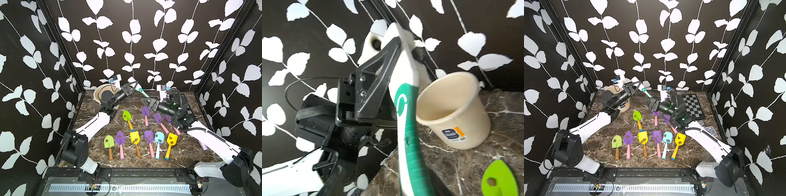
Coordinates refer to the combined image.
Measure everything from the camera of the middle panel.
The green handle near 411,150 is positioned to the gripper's right.
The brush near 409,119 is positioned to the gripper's right.
